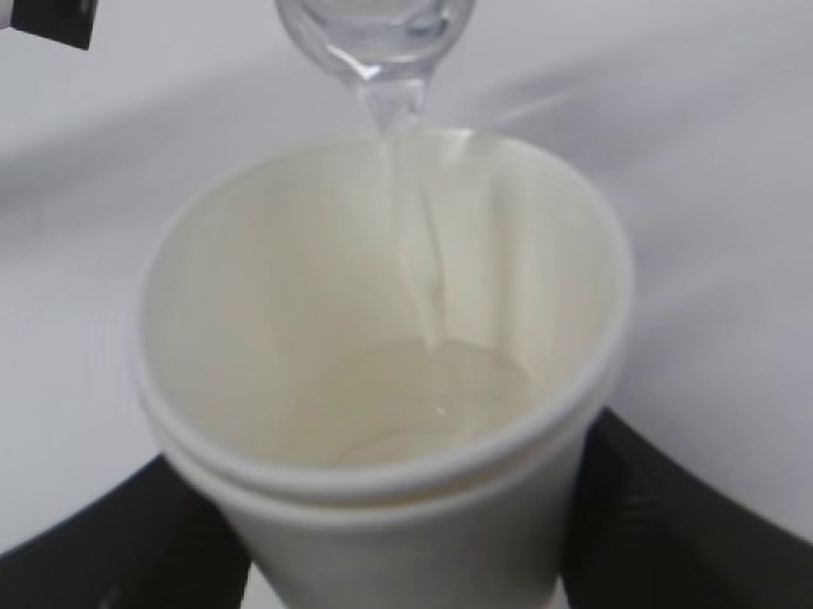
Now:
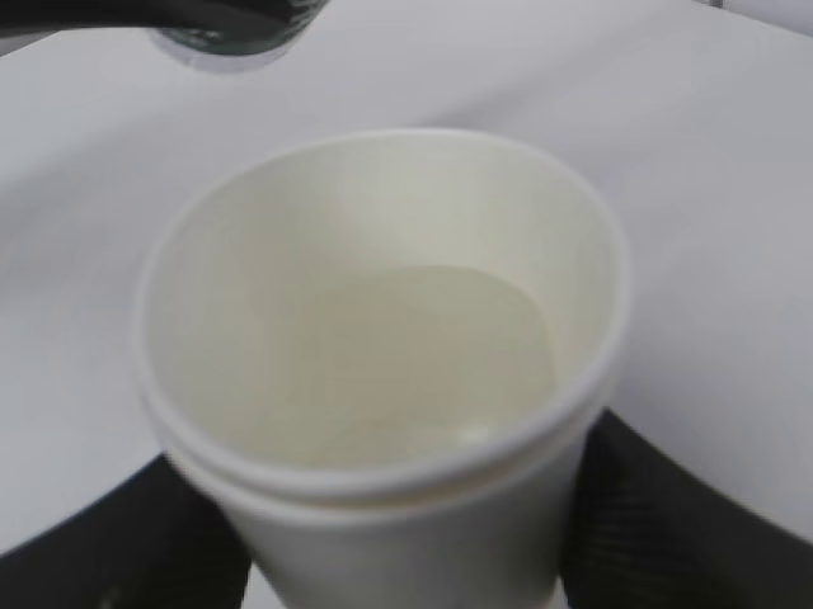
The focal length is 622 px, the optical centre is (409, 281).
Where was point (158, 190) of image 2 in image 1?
[255, 142]
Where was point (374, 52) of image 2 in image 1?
[479, 25]
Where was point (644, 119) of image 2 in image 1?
[768, 122]
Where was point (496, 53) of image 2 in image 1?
[609, 38]
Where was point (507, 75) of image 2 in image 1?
[620, 61]
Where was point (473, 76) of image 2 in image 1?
[583, 59]
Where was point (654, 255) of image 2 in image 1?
[772, 264]
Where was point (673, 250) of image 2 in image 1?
[793, 261]
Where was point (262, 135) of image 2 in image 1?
[360, 97]
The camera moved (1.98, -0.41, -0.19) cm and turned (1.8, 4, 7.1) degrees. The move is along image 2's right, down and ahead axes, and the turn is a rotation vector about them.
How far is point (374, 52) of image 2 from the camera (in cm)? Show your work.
Match in image 1: (479, 25)
Lens distortion: small
With the camera's turn undone = (479, 25) rotated by (-1.8, -4, -7.1) degrees = (404, 45)
Disparity in x = 404 - 374 = 30 px
Pixels from centre = 404 - 409 = -5 px
Depth = (focal length * move right - pixels from centre * move ahead) / disparity = (622 * 1.98 - (-5) * (-0.19)) / 30 = (1231.56 - 0.95) / 30 = 1230.61 / 30 = 41.0 cm
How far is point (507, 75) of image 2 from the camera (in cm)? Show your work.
Match in image 1: (620, 61)
Lens distortion: small
With the camera's turn undone = (620, 61) rotated by (-1.8, -4, -7.1) degrees = (544, 66)
Disparity in x = 544 - 507 = 37 px
Pixels from centre = 544 - 409 = 135 px
Depth = (focal length * move right - pixels from centre * move ahead) / disparity = (622 * 1.98 - 135 * (-0.19)) / 37 = (1231.56 - (-25.65)) / 37 = 1257.21 / 37 = 34.0 cm
